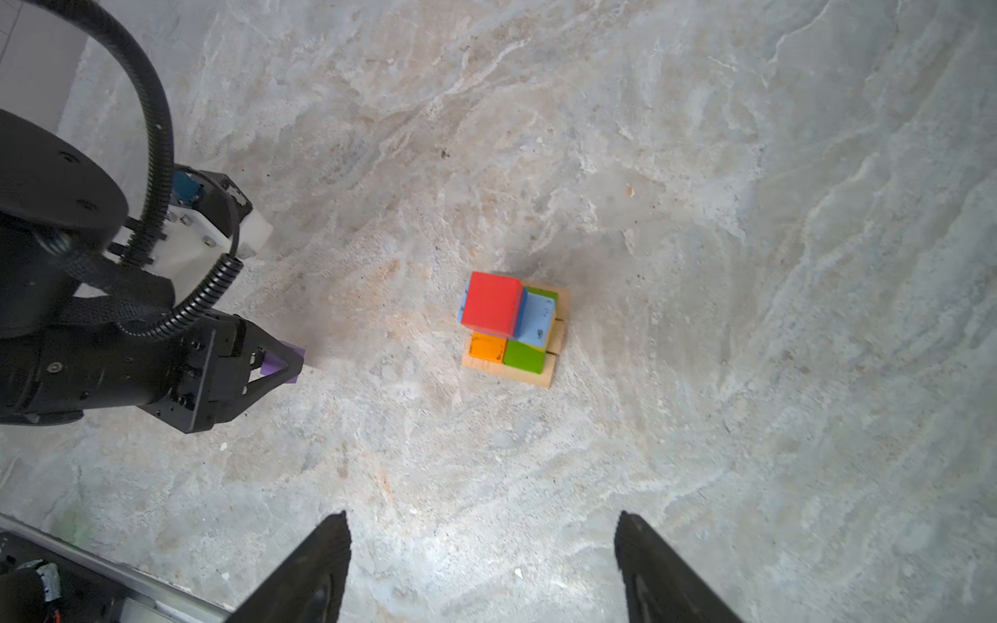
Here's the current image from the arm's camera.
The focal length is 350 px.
Q1. How far away along the pointing direction is the tower at (507, 331) from the gripper fingertips? In inches, please.
A1. 4.6 in

Q2. how much left or right till im lined up with the tower at (507, 331)
In inches, please.
A2. right: 0.7 in

